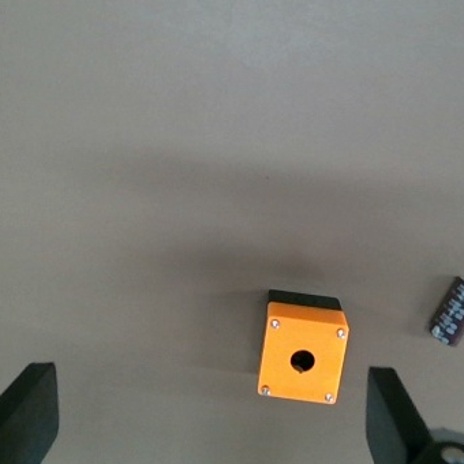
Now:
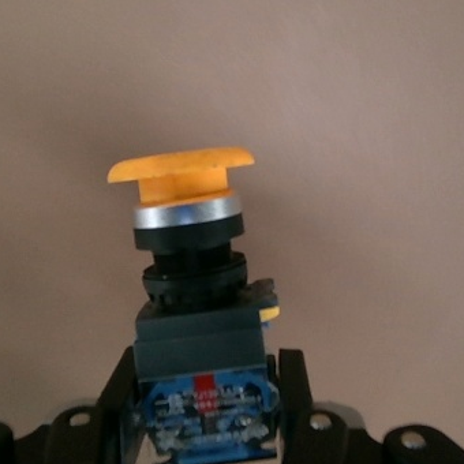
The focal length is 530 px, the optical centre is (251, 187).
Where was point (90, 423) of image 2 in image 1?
on the gripper
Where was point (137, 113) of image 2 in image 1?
out of view
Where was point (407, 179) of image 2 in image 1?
out of view
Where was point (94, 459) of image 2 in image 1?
on the gripper
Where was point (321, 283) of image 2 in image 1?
[126, 72]
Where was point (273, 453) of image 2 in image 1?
on the gripper
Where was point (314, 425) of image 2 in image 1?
on the gripper
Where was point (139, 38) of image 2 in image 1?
out of view
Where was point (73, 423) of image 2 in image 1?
on the gripper
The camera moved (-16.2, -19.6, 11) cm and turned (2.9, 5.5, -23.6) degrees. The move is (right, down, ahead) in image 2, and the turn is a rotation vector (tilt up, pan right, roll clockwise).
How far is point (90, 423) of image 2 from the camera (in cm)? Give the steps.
Match in image 1: it moves with the camera, so can't triangulate
Depth by eye ≈ 11.6 cm
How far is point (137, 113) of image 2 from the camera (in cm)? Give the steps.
Match in image 1: out of view, so can't triangulate
Depth by eye ≈ 35.4 cm
